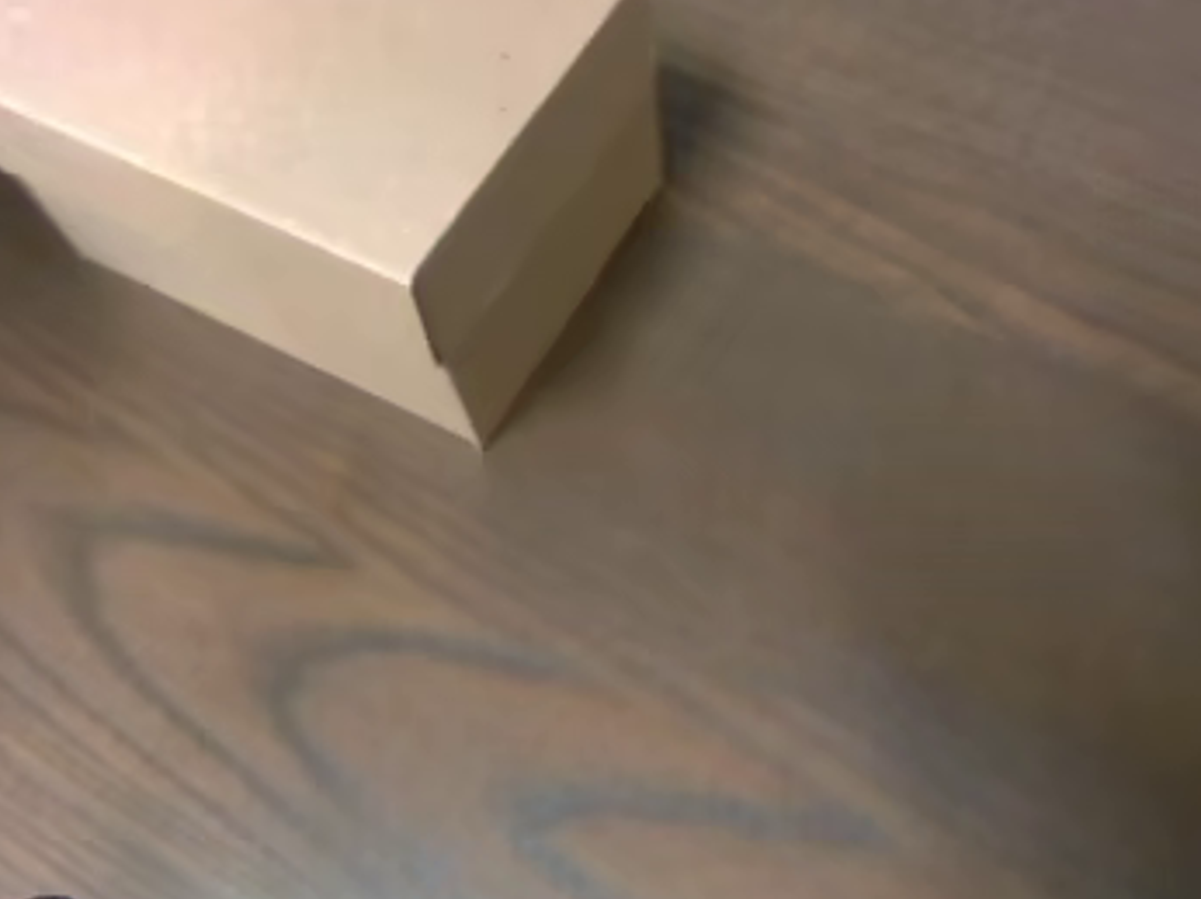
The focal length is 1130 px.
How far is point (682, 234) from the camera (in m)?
0.43
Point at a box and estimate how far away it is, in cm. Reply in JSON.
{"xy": [328, 137], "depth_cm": 32.4}
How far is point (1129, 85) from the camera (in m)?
0.44
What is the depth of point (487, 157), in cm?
31.6
